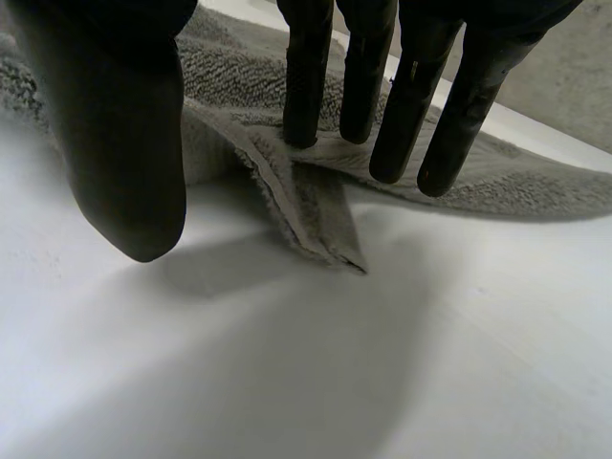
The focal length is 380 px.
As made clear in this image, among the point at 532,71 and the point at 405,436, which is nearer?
the point at 405,436

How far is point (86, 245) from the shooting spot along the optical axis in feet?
0.412

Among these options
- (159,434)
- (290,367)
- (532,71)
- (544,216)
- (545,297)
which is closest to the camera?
(159,434)

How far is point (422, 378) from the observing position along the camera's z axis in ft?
0.383

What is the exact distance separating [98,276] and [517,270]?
0.603 ft

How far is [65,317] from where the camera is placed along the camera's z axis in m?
0.104

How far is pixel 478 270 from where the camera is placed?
17.5cm

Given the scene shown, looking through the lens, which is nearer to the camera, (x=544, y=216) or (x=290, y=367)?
(x=290, y=367)

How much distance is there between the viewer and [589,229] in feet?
0.804

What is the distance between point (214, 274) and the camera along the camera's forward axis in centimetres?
12.7

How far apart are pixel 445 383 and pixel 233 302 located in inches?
2.80

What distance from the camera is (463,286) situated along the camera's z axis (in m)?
0.161

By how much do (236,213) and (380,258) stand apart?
0.208 feet

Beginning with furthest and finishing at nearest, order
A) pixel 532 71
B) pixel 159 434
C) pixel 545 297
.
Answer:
pixel 532 71 > pixel 545 297 > pixel 159 434

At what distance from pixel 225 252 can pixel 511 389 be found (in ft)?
0.352

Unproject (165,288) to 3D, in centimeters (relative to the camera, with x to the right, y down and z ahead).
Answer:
(-4.3, 2.0, 11.8)

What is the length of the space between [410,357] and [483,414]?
0.085 feet

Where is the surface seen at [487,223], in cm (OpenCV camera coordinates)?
(10.7, -0.2, 21.7)

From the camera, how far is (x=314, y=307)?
12.7cm

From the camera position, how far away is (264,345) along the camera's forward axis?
111 millimetres

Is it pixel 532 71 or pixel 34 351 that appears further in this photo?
pixel 532 71

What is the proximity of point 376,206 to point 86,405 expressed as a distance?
0.149 m

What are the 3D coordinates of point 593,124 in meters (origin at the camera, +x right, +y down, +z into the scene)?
(0.415, -0.145, 0.532)
